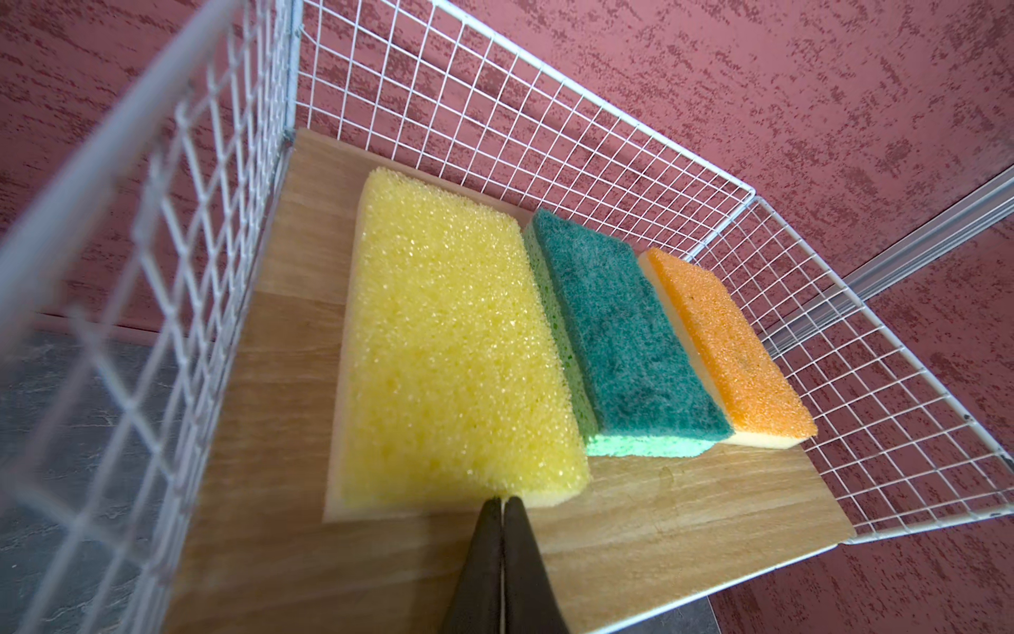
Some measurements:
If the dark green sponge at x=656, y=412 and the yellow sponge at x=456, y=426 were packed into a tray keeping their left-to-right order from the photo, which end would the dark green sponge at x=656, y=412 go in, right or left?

right

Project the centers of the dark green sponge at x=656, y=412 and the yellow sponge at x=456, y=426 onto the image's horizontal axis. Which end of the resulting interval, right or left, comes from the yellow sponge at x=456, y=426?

left

